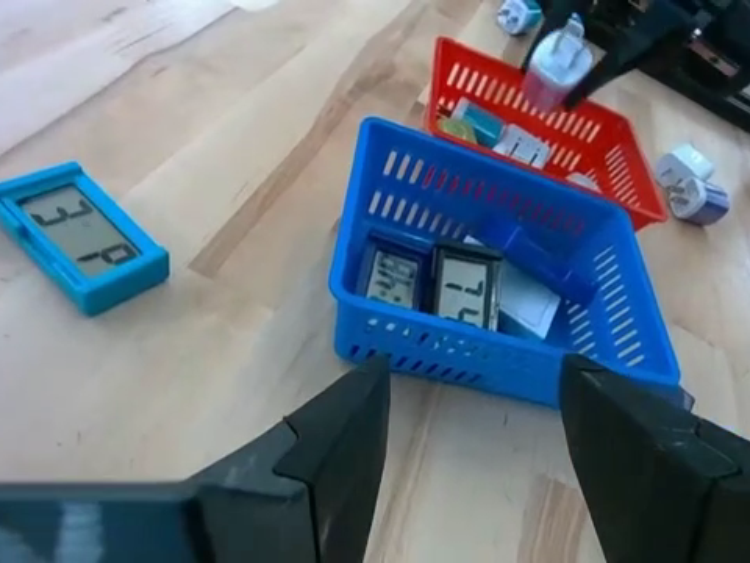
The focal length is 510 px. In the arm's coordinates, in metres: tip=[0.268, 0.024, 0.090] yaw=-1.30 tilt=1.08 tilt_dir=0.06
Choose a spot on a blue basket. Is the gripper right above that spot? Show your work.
Blue basket: pixel (425, 186)
Going straight down, the gripper lands at: (353, 511)
Offset right in the picture ≈ 0.015 m
Offset up in the picture ≈ 0.157 m
Picture right, in the arm's axes = (cos(yaw), sin(yaw)) = (cos(-1.30), sin(-1.30)) = (0.267, -0.964)
Picture up, in the arm's axes = (-sin(yaw), cos(yaw)) = (0.964, 0.267)
Move = offset right × picture right + offset up × picture up = 0.015 × (0.267, -0.964) + 0.157 × (0.964, 0.267) = (0.155, 0.027) m
Target = tip + move = (0.268, 0.024) + (0.155, 0.027) = (0.423, 0.051) m
Distance to move = √(0.155² + 0.027²) = 0.157 m
Lined up (within 0.02 m)? 0.157 ≥ 0.02, so no
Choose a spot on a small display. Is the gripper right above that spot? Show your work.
Small display: pixel (75, 225)
Going straight down, the gripper lands at: (353, 511)
Offset right in the picture ≈ -0.127 m
Offset up in the picture ≈ 0.090 m
Picture right, in the arm's axes = (cos(yaw), sin(yaw)) = (cos(-1.30), sin(-1.30)) = (0.267, -0.964)
Picture up, in the arm's axes = (-sin(yaw), cos(yaw)) = (0.964, 0.267)
Move = offset right × picture right + offset up × picture up = -0.127 × (0.267, -0.964) + 0.090 × (0.964, 0.267) = (0.053, 0.146) m
Target = tip + move = (0.268, 0.024) + (0.053, 0.146) = (0.321, 0.170) m
Distance to move = √(0.053² + 0.146²) = 0.155 m
Lined up (within 0.02 m)? 0.155 ≥ 0.02, so no
